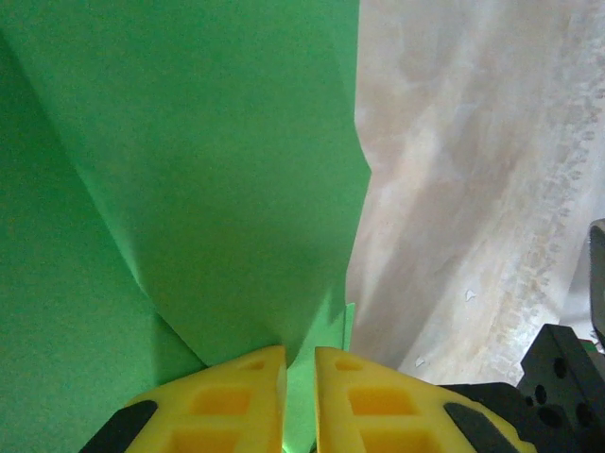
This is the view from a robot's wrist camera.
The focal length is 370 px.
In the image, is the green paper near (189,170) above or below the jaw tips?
In the image, the green paper near (189,170) is above the jaw tips.
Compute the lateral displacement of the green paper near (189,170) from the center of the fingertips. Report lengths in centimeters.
Estimate: 1.9cm left.
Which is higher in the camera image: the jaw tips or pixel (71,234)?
Pixel (71,234) is higher in the camera image.
